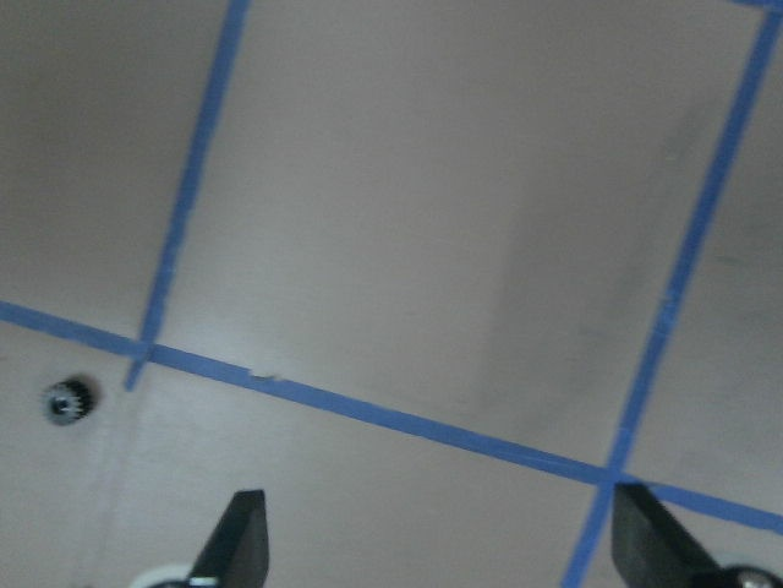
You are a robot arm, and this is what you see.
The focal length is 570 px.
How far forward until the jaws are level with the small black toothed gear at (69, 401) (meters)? 0.144
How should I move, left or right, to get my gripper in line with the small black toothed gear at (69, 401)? left
